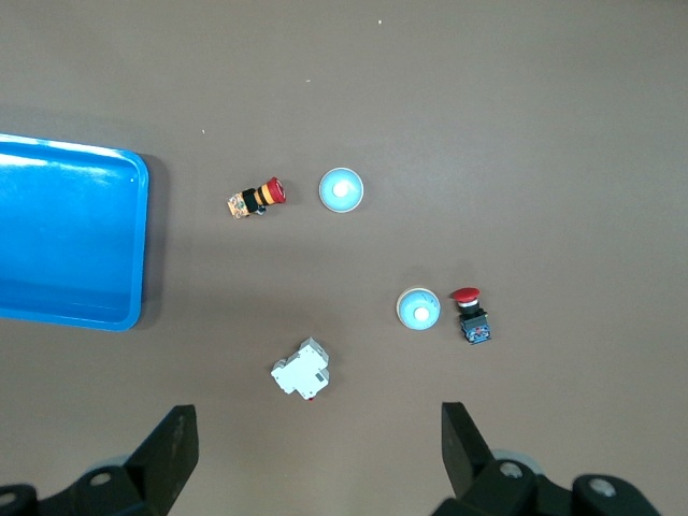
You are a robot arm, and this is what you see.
### In three-dimensional space, how far apart are the blue tray at (141, 238) and point (578, 44) in cm? Answer in a sentence.
Point (578, 44) lies at a distance from the blue tray at (141, 238) of about 67.4 cm.

### Checking: how far is point (45, 221) from point (476, 135) in cm? Tell me briefly.
Straight-line distance, point (45, 221) to point (476, 135): 64.9 cm.

### Estimate how far point (414, 403) lies from point (509, 115) in the physical scene. Answer in cm. Answer in a sentence.
A straight line from point (509, 115) to point (414, 403) would be 45.5 cm long.

### Distance of point (665, 259) relative to point (476, 61) in cm? Tell me briefly.
The estimated distance from point (665, 259) to point (476, 61) is 40.7 cm.

### I want to know how far point (578, 44) is from the camera. Answer in cm. Answer in a sentence.
Relative to the camera, point (578, 44) sits at a depth of 57.8 cm.

### What distance separates the blue tray at (141, 238) from the camera in cm? Answer in a sentence.
The camera depth at the blue tray at (141, 238) is 58.9 cm.

